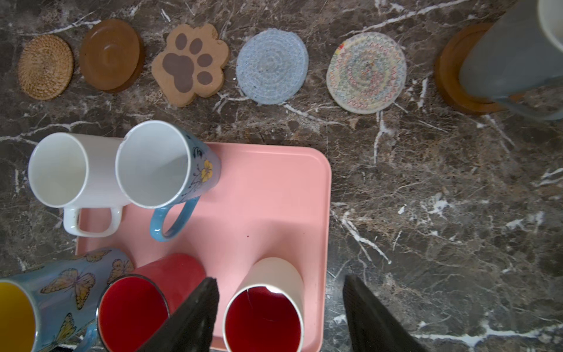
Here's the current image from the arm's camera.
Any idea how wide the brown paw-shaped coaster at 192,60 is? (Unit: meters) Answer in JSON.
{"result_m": 0.120}
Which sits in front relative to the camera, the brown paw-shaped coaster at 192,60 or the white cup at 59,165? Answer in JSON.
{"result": "white cup"}
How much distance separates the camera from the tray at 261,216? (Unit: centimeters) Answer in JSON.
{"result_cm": 28.4}
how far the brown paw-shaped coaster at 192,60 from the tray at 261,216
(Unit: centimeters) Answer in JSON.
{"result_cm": 24.7}
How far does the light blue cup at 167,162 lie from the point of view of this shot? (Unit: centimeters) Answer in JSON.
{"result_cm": 25.5}
